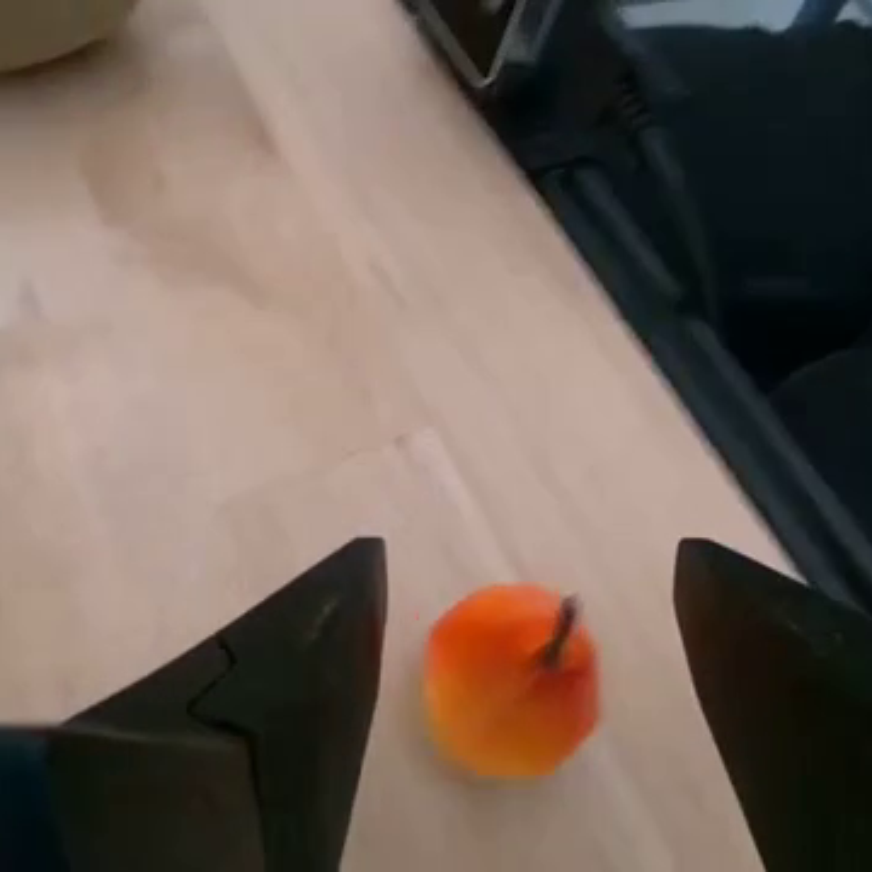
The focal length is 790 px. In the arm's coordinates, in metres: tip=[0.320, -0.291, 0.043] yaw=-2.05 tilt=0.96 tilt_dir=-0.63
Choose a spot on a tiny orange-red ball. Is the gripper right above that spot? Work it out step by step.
Tiny orange-red ball: pixel (512, 684)
Where the gripper would land: (507, 623)
Offset right in the image ≈ 0.000 m
Offset up in the image ≈ -0.009 m
Image right, in the arm's axes = (cos(yaw), sin(yaw)) = (cos(-2.05), sin(-2.05)) = (-0.461, -0.887)
Image up, in the arm's axes = (-sin(yaw), cos(yaw)) = (0.887, -0.461)
Move = offset right × image right + offset up × image up = 0.000 × (-0.461, -0.887) + (-0.009) × (0.887, -0.461) = (-0.008, 0.004) m
Target = tip + move = (0.320, -0.291) + (-0.008, 0.004) = (0.312, -0.287) m
Length of the move = √((-0.008)² + 0.004²) = 0.009 m
Lined up (within 0.02 m)? 0.009 < 0.02, so yes
